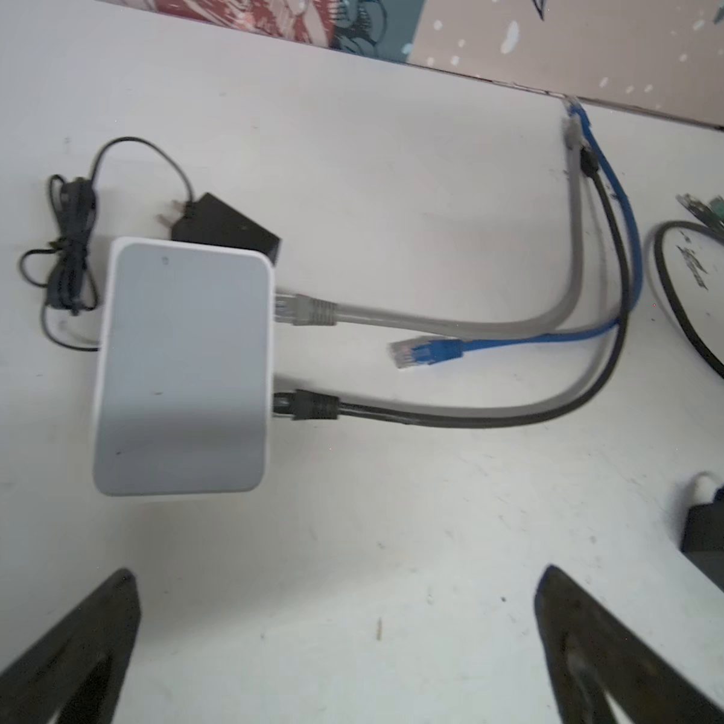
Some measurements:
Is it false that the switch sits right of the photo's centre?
yes
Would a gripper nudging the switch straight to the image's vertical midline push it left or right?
right
